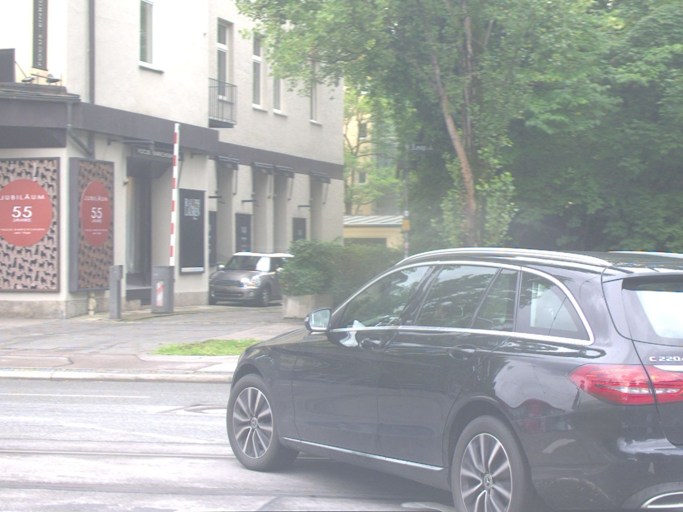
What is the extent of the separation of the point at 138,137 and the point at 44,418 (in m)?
20.2

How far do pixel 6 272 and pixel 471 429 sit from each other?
2456cm

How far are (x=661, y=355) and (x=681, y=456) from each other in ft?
1.45

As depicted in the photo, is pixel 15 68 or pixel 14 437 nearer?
pixel 14 437

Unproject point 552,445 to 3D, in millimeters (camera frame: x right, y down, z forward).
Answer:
(968, 866, 6739)

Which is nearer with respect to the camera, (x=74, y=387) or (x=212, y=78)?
(x=74, y=387)

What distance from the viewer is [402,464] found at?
8.13 m

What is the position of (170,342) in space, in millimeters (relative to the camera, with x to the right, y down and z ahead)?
(-2767, 1390, 23567)

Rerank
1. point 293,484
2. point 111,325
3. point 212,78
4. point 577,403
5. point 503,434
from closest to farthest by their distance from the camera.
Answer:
point 577,403
point 503,434
point 293,484
point 111,325
point 212,78

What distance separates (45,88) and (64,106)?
0.81 meters

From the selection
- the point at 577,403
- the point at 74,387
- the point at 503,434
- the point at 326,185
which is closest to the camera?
the point at 577,403

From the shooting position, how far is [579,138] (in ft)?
93.6

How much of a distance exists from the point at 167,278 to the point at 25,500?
77.2 ft

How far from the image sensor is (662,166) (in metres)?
25.8

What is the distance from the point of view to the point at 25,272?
100 ft

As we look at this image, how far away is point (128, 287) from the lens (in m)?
30.1

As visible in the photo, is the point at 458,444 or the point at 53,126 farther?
the point at 53,126

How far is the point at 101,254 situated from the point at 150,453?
20.3 meters

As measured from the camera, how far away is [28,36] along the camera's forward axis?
30.5 metres

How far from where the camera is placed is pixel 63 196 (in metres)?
30.2

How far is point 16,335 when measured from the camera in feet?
82.4

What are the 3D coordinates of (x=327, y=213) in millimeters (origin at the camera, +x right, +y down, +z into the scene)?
(-463, -1439, 49263)

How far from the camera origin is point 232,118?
40.4m
